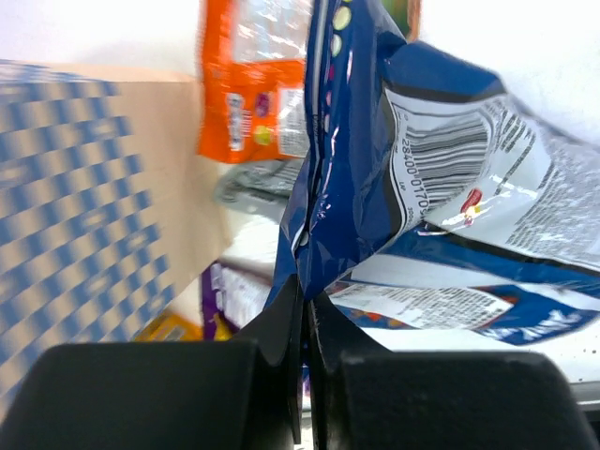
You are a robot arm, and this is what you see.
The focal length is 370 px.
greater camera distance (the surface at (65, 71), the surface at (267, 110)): the surface at (267, 110)
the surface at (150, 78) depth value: 24.3 cm
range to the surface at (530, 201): 25.3 cm
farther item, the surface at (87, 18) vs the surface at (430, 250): the surface at (87, 18)
